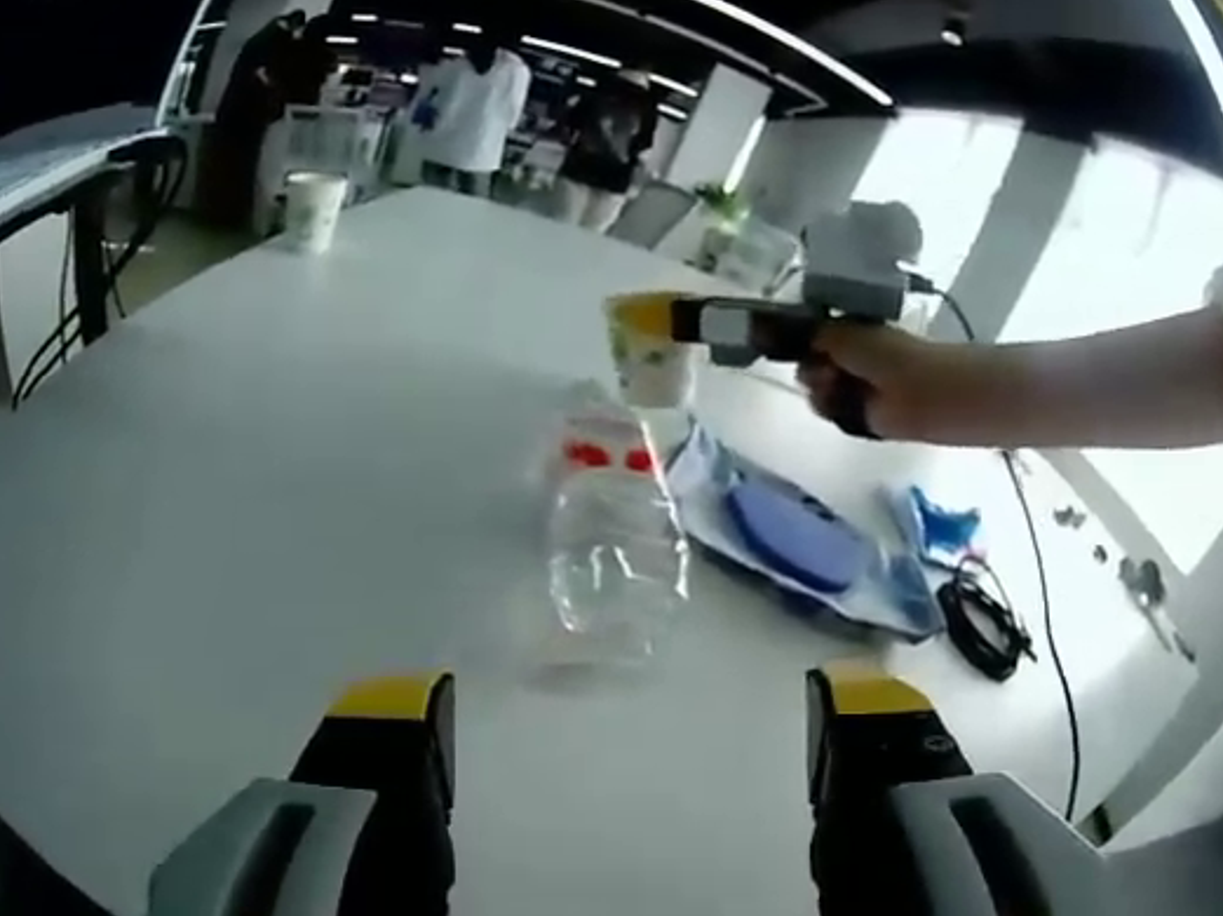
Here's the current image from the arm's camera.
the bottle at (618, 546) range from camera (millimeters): 191
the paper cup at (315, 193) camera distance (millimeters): 389
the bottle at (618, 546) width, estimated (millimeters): 56
